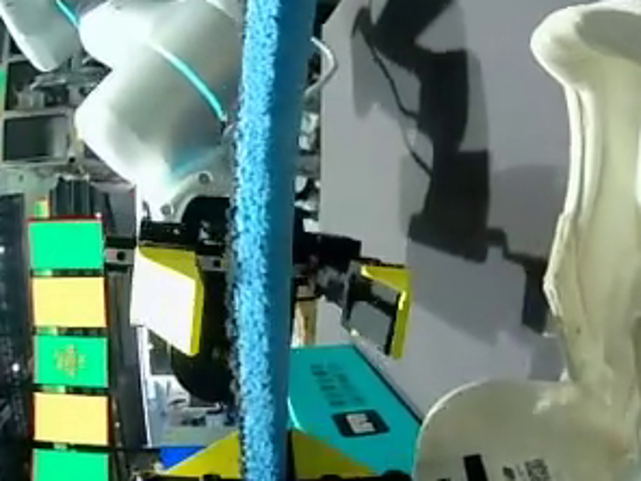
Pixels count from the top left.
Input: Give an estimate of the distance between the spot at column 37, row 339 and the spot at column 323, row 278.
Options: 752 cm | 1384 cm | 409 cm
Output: 752 cm
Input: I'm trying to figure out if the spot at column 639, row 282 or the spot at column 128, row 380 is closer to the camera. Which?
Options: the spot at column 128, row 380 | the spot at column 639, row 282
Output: the spot at column 639, row 282
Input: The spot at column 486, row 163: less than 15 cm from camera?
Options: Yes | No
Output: No
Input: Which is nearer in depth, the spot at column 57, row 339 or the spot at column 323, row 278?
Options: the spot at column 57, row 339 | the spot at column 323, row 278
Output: the spot at column 323, row 278
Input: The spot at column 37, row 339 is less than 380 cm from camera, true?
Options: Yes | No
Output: No
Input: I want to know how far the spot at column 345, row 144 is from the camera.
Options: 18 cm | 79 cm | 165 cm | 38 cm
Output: 79 cm
